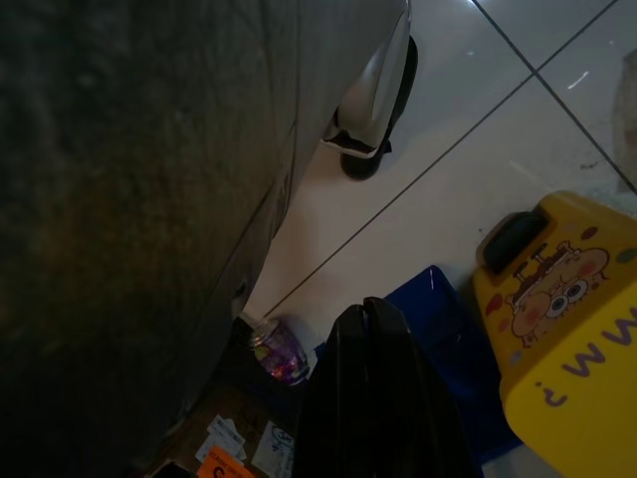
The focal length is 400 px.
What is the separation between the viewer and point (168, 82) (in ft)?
0.283

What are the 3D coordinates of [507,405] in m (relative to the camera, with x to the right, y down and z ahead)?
(0.184, 0.168, 0.392)

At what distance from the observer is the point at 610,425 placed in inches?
14.56

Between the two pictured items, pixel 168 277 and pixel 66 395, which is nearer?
pixel 66 395

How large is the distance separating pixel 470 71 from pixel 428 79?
0.182 ft

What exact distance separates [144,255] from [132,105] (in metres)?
0.031

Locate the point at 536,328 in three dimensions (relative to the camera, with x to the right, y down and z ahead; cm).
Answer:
(22.8, 10.0, 42.1)

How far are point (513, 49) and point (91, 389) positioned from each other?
24.05 inches

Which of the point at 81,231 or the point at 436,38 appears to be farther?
the point at 436,38

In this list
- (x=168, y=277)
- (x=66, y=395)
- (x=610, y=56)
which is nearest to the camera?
(x=66, y=395)

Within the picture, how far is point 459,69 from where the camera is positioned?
0.550m

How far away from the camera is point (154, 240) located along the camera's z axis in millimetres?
89

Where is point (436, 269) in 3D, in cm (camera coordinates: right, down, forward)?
(18.7, 5.8, 64.2)

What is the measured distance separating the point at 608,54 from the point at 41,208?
652 mm

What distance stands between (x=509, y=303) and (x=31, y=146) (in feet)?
1.703

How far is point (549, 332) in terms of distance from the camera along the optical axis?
1.293ft

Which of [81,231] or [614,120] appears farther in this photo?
[614,120]

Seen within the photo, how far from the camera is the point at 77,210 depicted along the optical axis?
7.5cm

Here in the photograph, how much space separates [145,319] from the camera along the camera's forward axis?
8.9cm

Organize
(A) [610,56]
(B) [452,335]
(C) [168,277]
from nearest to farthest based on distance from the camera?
(C) [168,277] → (A) [610,56] → (B) [452,335]

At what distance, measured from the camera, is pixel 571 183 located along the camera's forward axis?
22.60 inches

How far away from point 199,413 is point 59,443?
2.329ft

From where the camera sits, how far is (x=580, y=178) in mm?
570
